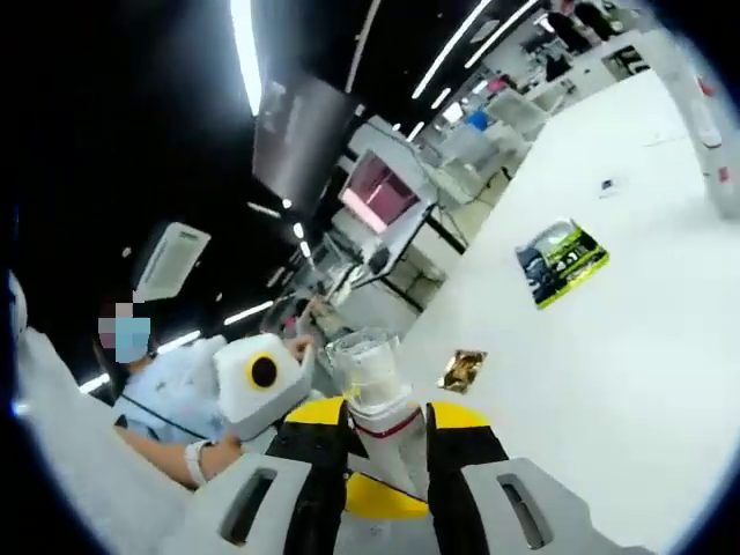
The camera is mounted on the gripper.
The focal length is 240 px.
Find the real distance, not the image one, between point column 254, row 426 and point column 295, row 257.
4.75 meters
Please estimate how far point column 448, row 96 lies from point column 427, row 93.
0.47 meters
Give me the range from the camera to point column 496, row 325.
0.31 meters
